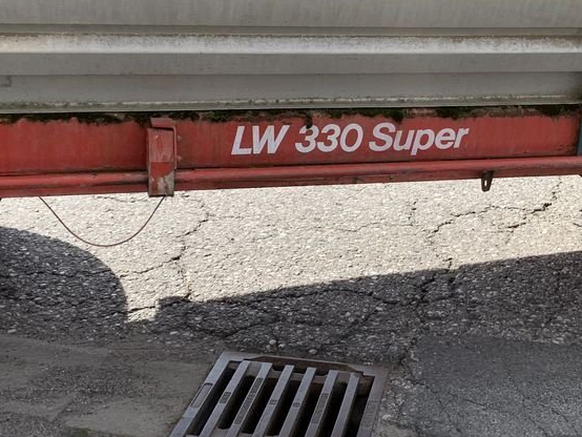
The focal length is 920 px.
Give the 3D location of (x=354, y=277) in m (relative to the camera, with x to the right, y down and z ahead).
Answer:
(0.29, 0.27, 4.24)

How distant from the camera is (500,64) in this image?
8.75ft

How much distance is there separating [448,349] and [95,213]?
2.13 m

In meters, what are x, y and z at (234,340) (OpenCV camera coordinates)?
(-0.22, 0.48, 3.74)

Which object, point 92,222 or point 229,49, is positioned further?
point 92,222

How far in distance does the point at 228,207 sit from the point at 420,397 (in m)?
1.98

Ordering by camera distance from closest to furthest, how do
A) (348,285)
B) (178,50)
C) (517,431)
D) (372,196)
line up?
(178,50)
(517,431)
(348,285)
(372,196)

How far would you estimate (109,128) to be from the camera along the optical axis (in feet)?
8.74

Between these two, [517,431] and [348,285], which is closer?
[517,431]

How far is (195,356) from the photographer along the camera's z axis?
3.62m

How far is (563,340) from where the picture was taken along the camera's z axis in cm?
371

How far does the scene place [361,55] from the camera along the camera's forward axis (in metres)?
2.56

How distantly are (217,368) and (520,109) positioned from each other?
1.50 m

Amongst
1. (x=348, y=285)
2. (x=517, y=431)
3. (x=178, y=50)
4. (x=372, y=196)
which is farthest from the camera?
(x=372, y=196)

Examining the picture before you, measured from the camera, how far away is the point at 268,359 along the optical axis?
11.7ft

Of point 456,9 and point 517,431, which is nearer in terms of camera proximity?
point 456,9

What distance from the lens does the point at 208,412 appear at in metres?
3.25

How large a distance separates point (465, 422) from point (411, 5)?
4.85 ft

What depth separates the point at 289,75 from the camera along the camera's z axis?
2.60 m

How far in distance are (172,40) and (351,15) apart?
1.58ft

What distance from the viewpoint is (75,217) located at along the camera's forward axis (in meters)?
4.86

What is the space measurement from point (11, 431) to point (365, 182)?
141 cm

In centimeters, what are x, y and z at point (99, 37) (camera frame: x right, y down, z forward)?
(-49, -47, 243)
